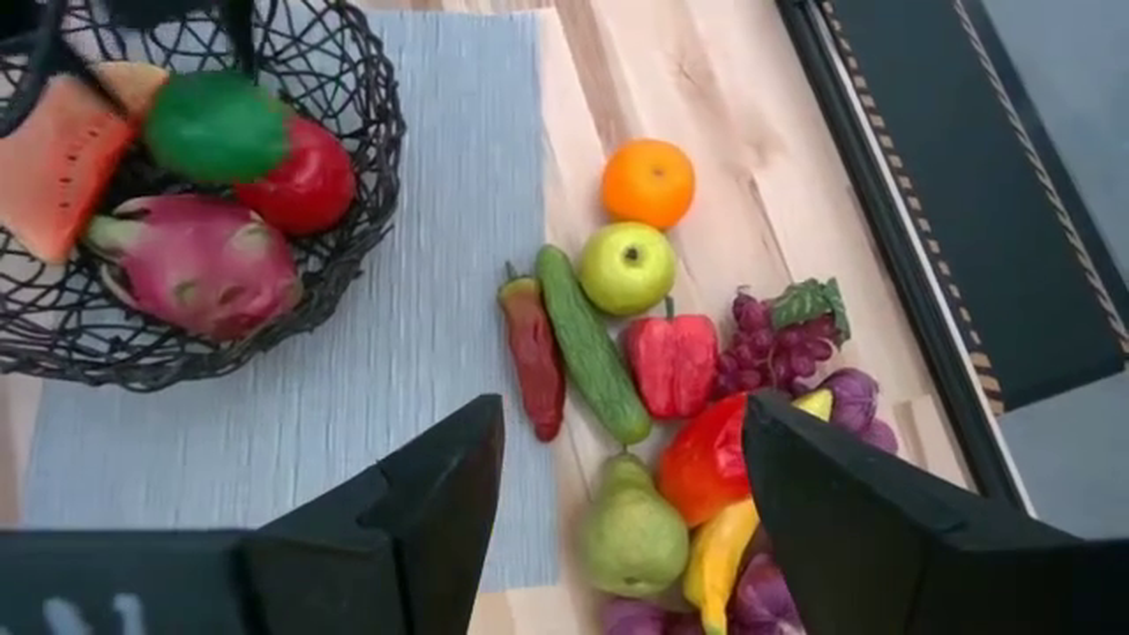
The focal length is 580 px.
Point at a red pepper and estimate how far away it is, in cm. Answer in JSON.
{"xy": [672, 343], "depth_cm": 41.6}
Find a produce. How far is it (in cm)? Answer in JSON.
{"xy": [628, 258], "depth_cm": 43.3}
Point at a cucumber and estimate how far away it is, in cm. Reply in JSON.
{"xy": [593, 362], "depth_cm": 42.9}
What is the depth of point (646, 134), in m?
0.52
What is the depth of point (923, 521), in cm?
6.0
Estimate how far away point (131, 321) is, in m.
0.42
